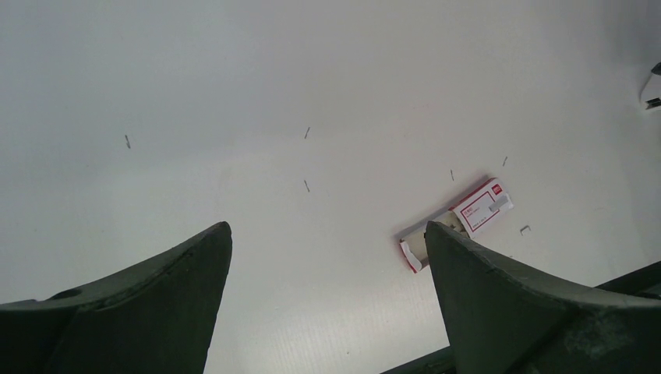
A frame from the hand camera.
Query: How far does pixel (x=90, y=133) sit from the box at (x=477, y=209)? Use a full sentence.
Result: Measured in 3D, the distance from the box at (x=477, y=209) to pixel (x=90, y=133) is 15.0 inches.
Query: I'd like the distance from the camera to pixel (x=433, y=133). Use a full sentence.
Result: Pixel (x=433, y=133) is at a depth of 14.5 inches.
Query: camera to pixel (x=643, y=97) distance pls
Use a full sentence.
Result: Pixel (x=643, y=97) appears at a camera distance of 17.4 inches.
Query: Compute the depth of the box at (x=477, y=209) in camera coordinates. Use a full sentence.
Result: Relative to the camera, the box at (x=477, y=209) sits at a depth of 14.1 inches.
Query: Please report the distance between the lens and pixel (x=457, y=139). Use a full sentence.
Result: From the viewpoint of this photo, pixel (x=457, y=139) is 14.8 inches away.
